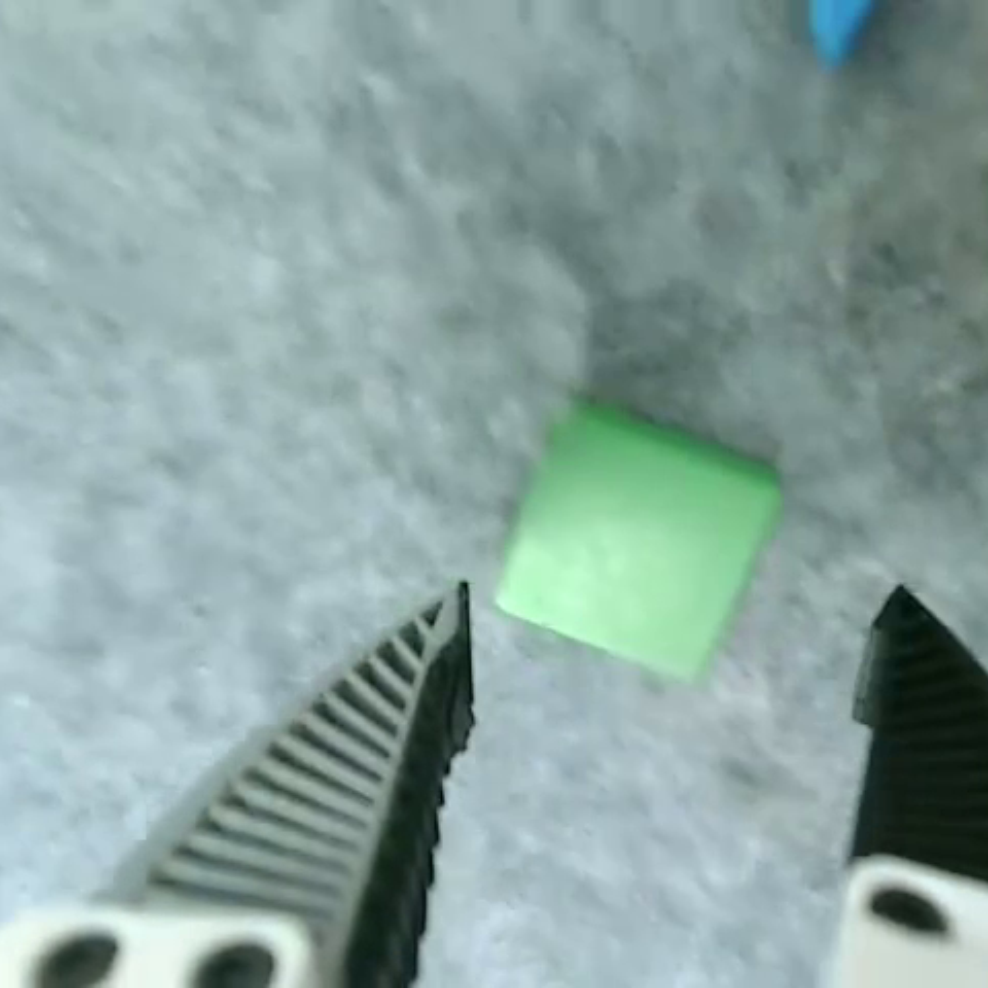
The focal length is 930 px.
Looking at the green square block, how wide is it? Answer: About 0.034 m
